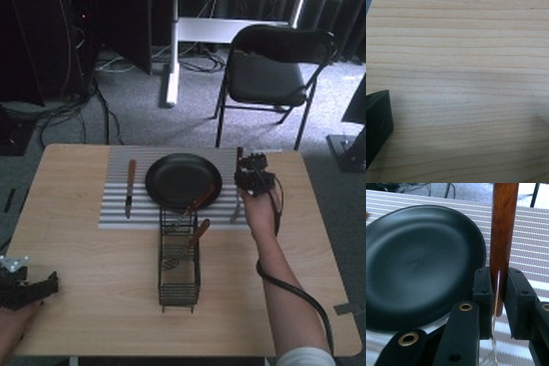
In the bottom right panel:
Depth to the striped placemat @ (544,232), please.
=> 0.257 meters
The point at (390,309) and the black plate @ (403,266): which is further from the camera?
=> The black plate @ (403,266)
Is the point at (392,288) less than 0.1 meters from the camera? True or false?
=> False
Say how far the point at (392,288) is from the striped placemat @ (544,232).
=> 0.250 meters
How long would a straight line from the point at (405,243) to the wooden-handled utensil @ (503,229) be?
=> 0.232 meters
